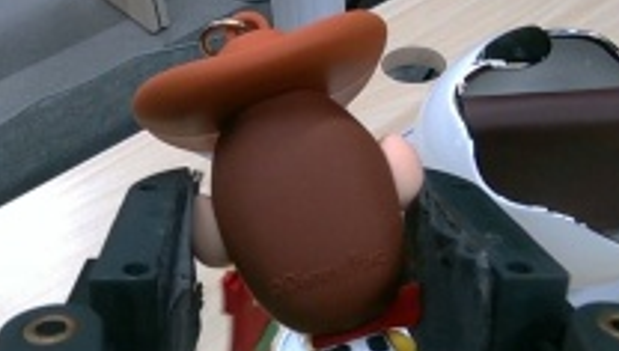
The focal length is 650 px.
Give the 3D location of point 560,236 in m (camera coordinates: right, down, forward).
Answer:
(0.104, 0.026, 0.282)

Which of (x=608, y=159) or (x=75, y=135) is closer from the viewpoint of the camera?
(x=608, y=159)

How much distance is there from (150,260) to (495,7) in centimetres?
55.0

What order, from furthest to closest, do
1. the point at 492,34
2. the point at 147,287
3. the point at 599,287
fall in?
the point at 492,34 → the point at 599,287 → the point at 147,287

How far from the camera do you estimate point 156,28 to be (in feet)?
5.758

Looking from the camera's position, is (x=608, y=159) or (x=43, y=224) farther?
(x=43, y=224)

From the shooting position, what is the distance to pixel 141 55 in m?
1.694

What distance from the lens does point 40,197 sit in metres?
0.425

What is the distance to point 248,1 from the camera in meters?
1.846

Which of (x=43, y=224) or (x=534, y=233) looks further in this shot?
(x=43, y=224)

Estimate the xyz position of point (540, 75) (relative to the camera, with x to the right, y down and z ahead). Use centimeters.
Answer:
(10.6, -4.6, 31.2)

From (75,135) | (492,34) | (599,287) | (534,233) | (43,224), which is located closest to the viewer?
(534,233)

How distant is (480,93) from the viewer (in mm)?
309

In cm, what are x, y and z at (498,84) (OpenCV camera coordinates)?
(8.7, -4.2, 31.0)

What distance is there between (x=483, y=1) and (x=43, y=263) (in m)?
0.425

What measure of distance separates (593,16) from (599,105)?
28.6 cm

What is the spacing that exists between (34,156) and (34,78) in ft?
1.064

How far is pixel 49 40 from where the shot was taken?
70.12 inches

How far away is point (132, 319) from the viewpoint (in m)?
0.070

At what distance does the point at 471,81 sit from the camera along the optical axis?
31.0 cm

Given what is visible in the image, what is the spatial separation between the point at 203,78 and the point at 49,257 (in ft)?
1.165

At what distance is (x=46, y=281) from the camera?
37.3 cm

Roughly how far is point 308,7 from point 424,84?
33.7 cm
